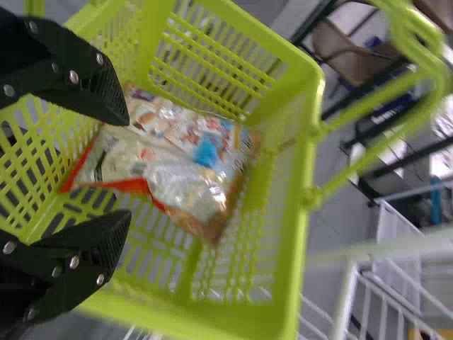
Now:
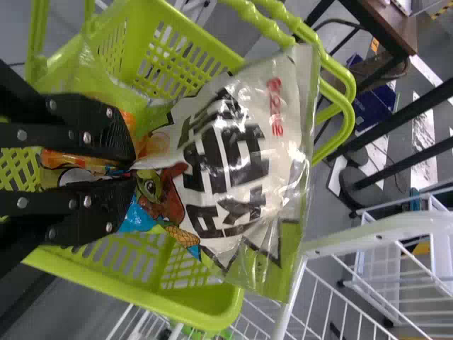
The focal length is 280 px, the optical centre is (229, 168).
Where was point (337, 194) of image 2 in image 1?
[355, 183]
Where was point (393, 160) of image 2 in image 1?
[412, 147]
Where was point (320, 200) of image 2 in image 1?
[338, 188]
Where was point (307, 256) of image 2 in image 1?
[356, 259]
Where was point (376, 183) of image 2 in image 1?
[395, 171]
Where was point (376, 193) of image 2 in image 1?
[395, 181]
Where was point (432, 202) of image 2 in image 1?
out of view
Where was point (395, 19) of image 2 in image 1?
out of view
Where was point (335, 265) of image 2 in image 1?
hidden
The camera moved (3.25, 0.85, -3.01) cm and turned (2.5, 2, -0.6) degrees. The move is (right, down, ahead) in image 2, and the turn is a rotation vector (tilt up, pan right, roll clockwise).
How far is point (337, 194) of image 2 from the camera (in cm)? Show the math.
In image 1: (355, 183)
Lens distortion: small
Corrected for the turn = (355, 183) rotated by (-2.5, -2, 0.6) degrees = (344, 196)
Disparity in x = 344 - 337 = 7 px, too small to triangulate
Depth by eye ≈ 194.6 cm
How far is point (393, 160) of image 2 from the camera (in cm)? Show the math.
In image 1: (412, 147)
Lens distortion: small
Corrected for the turn = (412, 147) rotated by (-2.5, -2, 0.6) degrees = (398, 161)
Disparity in x = 398 - 393 = 5 px, too small to triangulate
Depth by eye ≈ 254.9 cm
